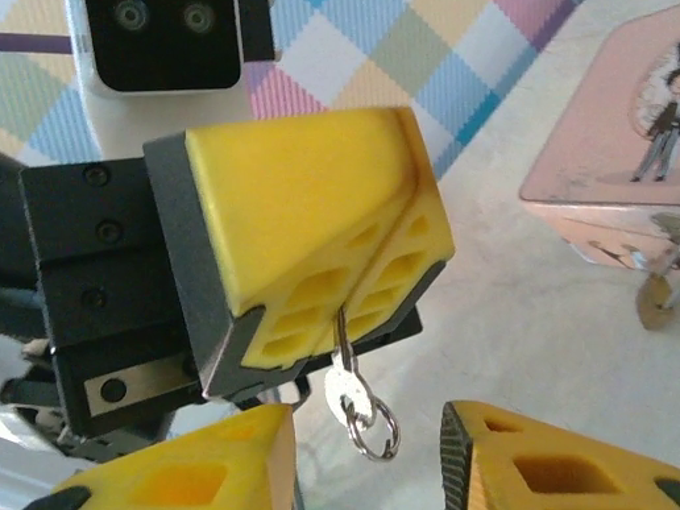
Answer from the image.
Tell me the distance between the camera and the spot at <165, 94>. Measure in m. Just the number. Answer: 0.149
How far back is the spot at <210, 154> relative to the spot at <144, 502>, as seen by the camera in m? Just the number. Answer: 0.020
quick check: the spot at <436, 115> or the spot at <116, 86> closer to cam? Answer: spot at <116, 86>
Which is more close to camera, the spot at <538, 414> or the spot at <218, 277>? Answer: spot at <218, 277>
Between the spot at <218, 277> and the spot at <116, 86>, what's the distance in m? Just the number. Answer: 0.082
